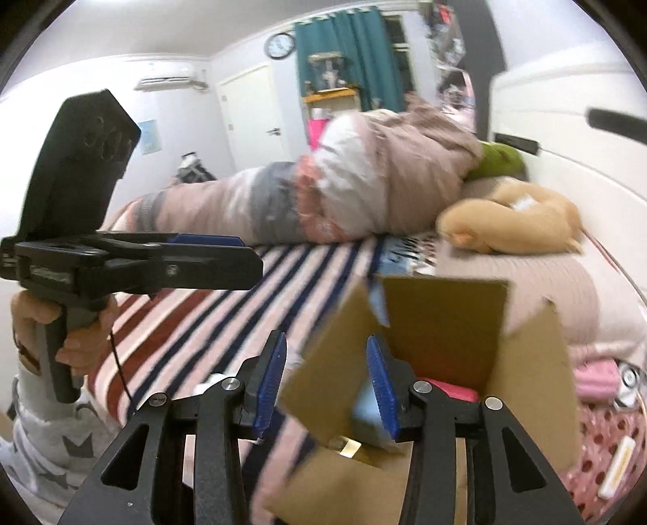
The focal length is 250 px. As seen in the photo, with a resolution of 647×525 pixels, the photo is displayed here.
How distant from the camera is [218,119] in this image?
2842 millimetres

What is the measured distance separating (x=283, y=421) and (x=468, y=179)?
791mm

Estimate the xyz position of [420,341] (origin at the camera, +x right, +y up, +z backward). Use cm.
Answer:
(10.9, -7.4, -25.6)

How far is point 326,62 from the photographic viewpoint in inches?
78.96

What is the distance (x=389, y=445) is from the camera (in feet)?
0.73

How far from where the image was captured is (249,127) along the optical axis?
293.8cm

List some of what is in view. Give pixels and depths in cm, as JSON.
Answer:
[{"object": "green plush", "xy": [502, 162], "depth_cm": 58.8}, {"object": "gold box", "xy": [348, 446], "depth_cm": 17.5}]

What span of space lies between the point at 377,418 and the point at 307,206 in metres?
0.59

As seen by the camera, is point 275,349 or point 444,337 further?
point 444,337

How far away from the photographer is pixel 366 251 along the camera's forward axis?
66.2cm

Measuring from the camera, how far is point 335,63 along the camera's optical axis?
2.01 metres

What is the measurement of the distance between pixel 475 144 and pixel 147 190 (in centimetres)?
285.1

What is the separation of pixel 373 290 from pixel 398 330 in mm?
250

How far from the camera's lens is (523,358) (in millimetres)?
151

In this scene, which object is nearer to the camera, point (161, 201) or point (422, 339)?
point (422, 339)

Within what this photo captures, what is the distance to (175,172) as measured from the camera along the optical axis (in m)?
2.40

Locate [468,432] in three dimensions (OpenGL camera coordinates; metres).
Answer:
(0.049, -0.053, -0.061)

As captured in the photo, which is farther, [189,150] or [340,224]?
[189,150]
